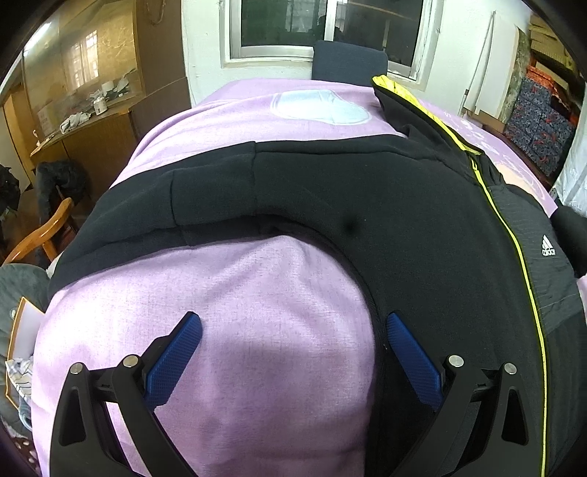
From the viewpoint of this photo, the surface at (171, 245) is 13 centimetres away.
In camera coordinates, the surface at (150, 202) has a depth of 12 centimetres.
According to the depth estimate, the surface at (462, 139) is 24 centimetres from the camera.
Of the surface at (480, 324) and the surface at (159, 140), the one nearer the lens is the surface at (480, 324).
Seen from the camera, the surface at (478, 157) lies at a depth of 21 centimetres.
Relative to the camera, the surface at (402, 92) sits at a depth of 28 centimetres.
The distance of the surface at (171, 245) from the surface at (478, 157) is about 37 centimetres.
